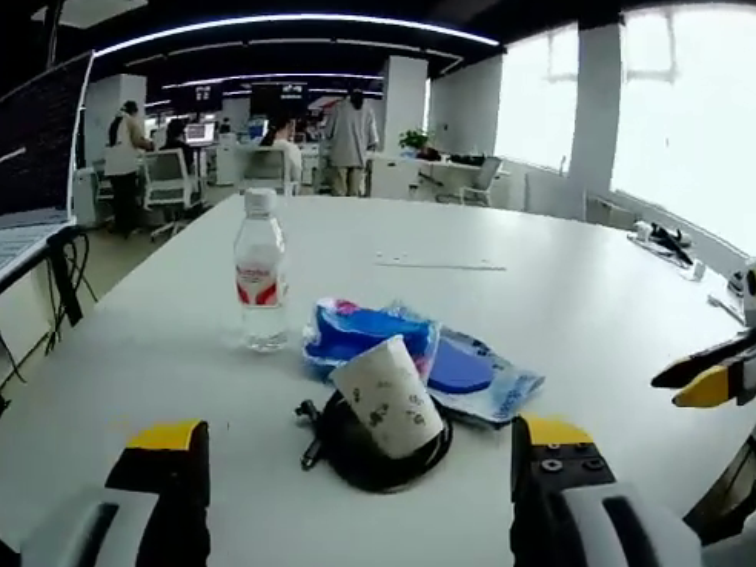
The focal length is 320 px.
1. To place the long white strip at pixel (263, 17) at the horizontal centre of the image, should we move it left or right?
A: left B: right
B
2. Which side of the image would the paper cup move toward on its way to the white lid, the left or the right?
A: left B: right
A
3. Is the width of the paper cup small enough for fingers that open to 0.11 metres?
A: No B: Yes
B
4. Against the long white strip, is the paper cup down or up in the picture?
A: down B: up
A
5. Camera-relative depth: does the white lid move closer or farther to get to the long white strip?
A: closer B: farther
B
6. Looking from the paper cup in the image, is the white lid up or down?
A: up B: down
A
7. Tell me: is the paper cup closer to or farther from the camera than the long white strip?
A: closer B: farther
A
